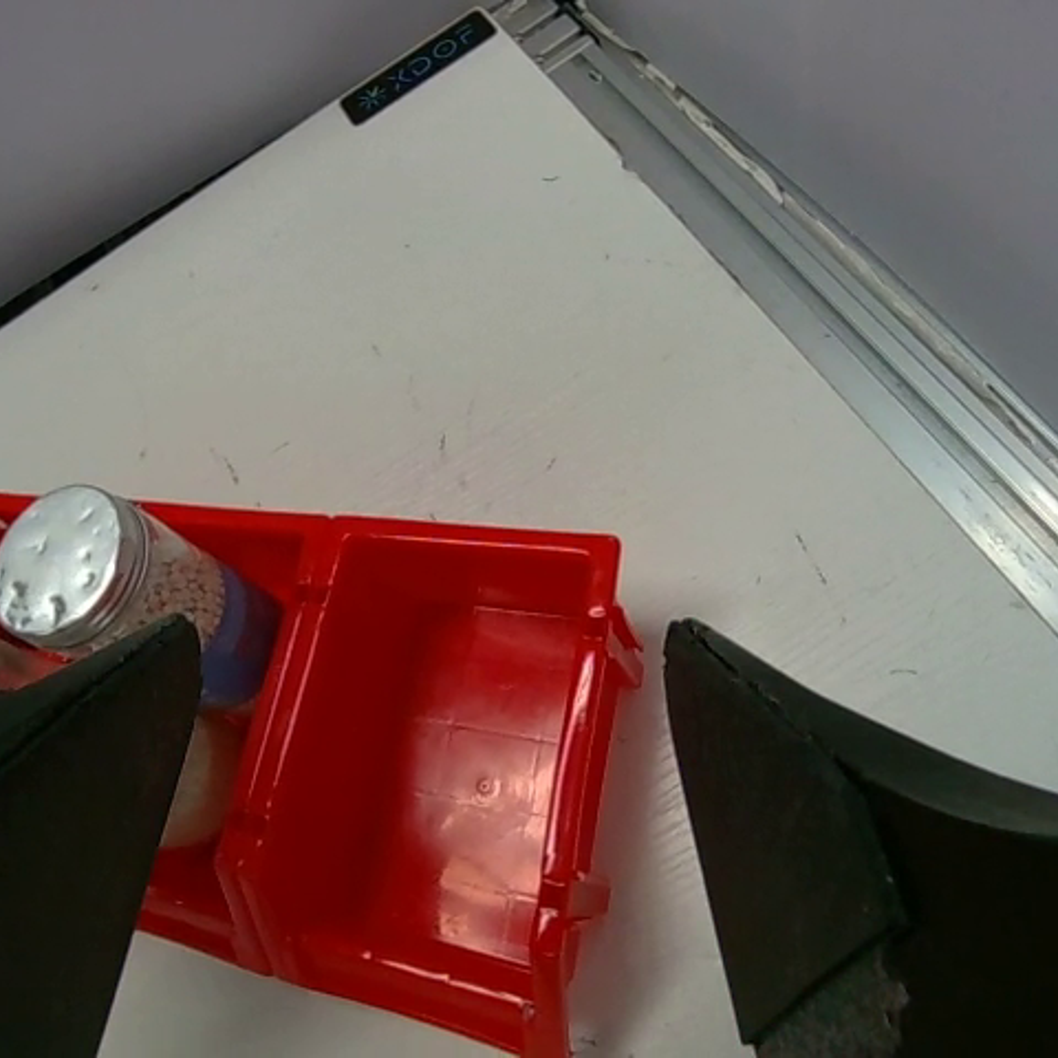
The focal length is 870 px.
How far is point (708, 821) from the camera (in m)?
0.123
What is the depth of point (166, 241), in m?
0.583
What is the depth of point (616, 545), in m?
0.307
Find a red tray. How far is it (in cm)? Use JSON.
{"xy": [395, 865], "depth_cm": 36.5}
